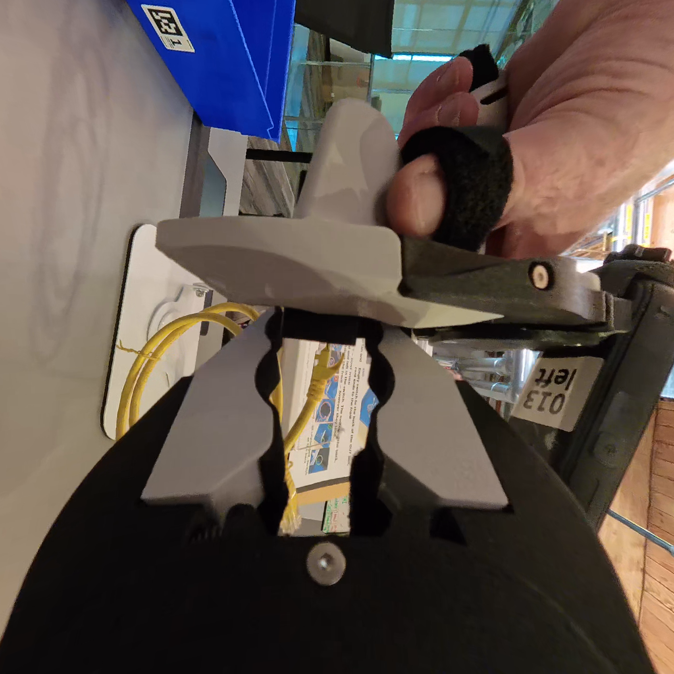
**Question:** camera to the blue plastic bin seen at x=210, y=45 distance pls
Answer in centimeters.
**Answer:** 30 centimeters.

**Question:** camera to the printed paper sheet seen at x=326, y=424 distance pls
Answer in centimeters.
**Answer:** 37 centimeters.

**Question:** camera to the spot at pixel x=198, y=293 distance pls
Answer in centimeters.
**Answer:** 42 centimeters.

